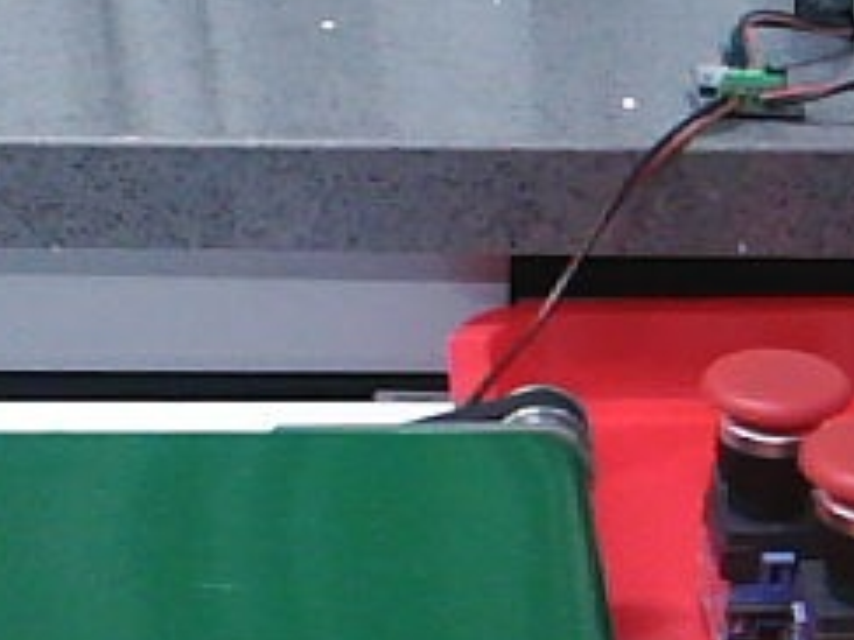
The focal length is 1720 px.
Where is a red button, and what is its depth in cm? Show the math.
Position in the image: (778, 389)
Opposite edges: (705, 391), (852, 391)
Apparent size = 852 - 705 = 147 px
Actual size ≈ 3.6 cm
Depth = focal length * actual size / apparent size = 1720 * 3.6 / 147 = 42.1 cm
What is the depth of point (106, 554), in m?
0.37
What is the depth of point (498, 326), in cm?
58.1
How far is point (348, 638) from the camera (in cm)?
34.4
